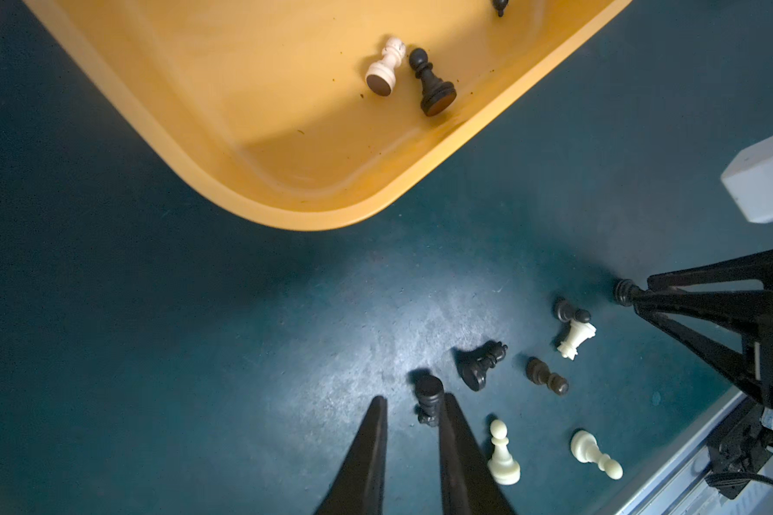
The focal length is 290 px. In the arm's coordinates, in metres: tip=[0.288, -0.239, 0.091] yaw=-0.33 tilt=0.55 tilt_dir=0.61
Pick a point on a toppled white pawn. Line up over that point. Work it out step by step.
Toppled white pawn: pixel (585, 445)
Spot straight below the gripper: (366, 341)
Offset right in the image ≈ 0.164 m
Offset up in the image ≈ -0.091 m
Image right, in the arm's axes = (cos(yaw), sin(yaw)) = (cos(-0.33), sin(-0.33)) = (0.946, -0.324)
Image up, in the arm's axes = (-sin(yaw), cos(yaw)) = (0.324, 0.946)
Move = offset right × image right + offset up × image up = 0.164 × (0.946, -0.324) + (-0.091) × (0.324, 0.946) = (0.126, -0.139) m
Goal = tip + move = (0.288, -0.239) + (0.126, -0.139) = (0.414, -0.378) m
Length of the move = √(0.126² + (-0.139)²) = 0.188 m
Lined up before the move (within 0.02 m)? 0.188 ≥ 0.02, so no
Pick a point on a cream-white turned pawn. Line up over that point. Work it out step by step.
Cream-white turned pawn: pixel (379, 78)
Spot straight below the gripper: (366, 341)
Offset right in the image ≈ 0.005 m
Offset up in the image ≈ 0.134 m
Image right, in the arm's axes = (cos(yaw), sin(yaw)) = (cos(-0.33), sin(-0.33)) = (0.946, -0.324)
Image up, in the arm's axes = (-sin(yaw), cos(yaw)) = (0.324, 0.946)
Move = offset right × image right + offset up × image up = 0.005 × (0.946, -0.324) + 0.134 × (0.324, 0.946) = (0.048, 0.125) m
Goal = tip + move = (0.288, -0.239) + (0.048, 0.125) = (0.336, -0.114) m
Length of the move = √(0.048² + 0.125²) = 0.134 m
Lined up before the move (within 0.02 m)? 0.134 ≥ 0.02, so no
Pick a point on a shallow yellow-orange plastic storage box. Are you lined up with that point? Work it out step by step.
Shallow yellow-orange plastic storage box: pixel (235, 83)
Spot straight below the gripper: (366, 341)
Offset right in the image ≈ -0.063 m
Offset up in the image ≈ 0.125 m
Image right, in the arm's axes = (cos(yaw), sin(yaw)) = (cos(-0.33), sin(-0.33)) = (0.946, -0.324)
Image up, in the arm's axes = (-sin(yaw), cos(yaw)) = (0.324, 0.946)
Move = offset right × image right + offset up × image up = -0.063 × (0.946, -0.324) + 0.125 × (0.324, 0.946) = (-0.019, 0.139) m
Goal = tip + move = (0.288, -0.239) + (-0.019, 0.139) = (0.269, -0.100) m
Length of the move = √((-0.019)² + 0.139²) = 0.140 m
Lined up (within 0.02 m)? 0.140 ≥ 0.02, so no
